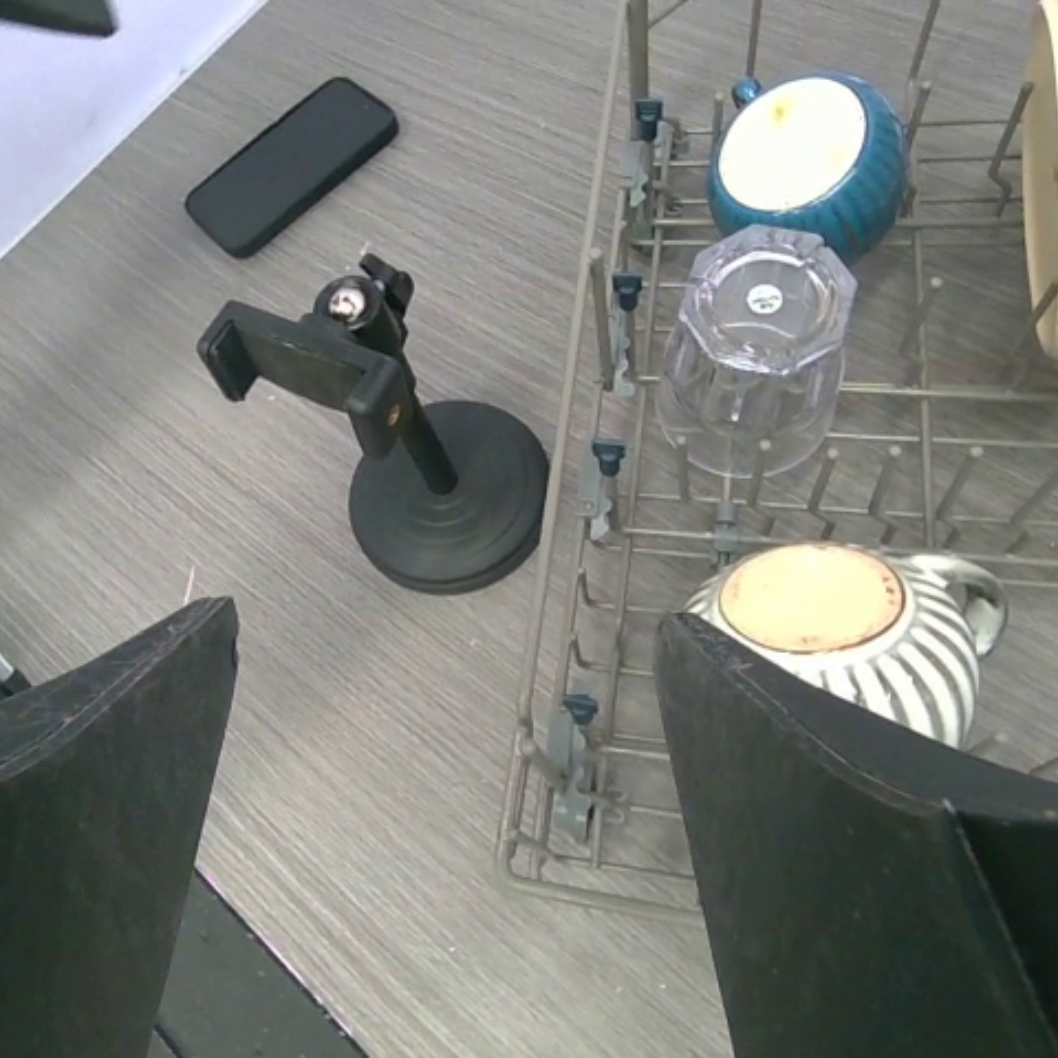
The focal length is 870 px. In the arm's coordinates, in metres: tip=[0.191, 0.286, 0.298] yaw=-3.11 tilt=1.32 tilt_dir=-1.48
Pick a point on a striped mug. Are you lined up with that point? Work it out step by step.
Striped mug: at (891, 633)
Where the gripper would land if it went straight down: (570, 800)
Error right in the picture ~ 0.109 m
Error up in the picture ~ 0.040 m
Picture right, in the arm's axes = (cos(yaw), sin(yaw)) = (cos(-3.11), sin(-3.11)) = (-1.000, -0.032)
Picture up, in the arm's axes = (-sin(yaw), cos(yaw)) = (0.032, -1.000)
Move = error right * picture right + error up * picture up = 0.109 * (-1.000, -0.032) + 0.040 * (0.032, -1.000) = (-0.108, -0.043) m
Target = tip + move = (0.191, 0.286) + (-0.108, -0.043) = (0.083, 0.243) m
Distance to move = sqrt((-0.108)**2 + (-0.043)**2) = 0.116 m
Lined up (within 0.02 m)? 0.116 >= 0.02, so no
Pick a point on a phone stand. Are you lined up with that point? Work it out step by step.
Phone stand: at (450, 472)
Where the gripper would land if it went straight down: (570, 800)
Error right in the picture ~ -0.059 m
Error up in the picture ~ 0.170 m
Picture right, in the arm's axes = (cos(yaw), sin(yaw)) = (cos(-3.11), sin(-3.11)) = (-1.000, -0.032)
Picture up, in the arm's axes = (-sin(yaw), cos(yaw)) = (0.032, -1.000)
Move = error right * picture right + error up * picture up = -0.059 * (-1.000, -0.032) + 0.170 * (0.032, -1.000) = (0.064, -0.168) m
Target = tip + move = (0.191, 0.286) + (0.064, -0.168) = (0.255, 0.118) m
Distance to move = sqrt(0.064**2 + (-0.168)**2) = 0.180 m
Lined up (within 0.02 m)? 0.180 >= 0.02, so no
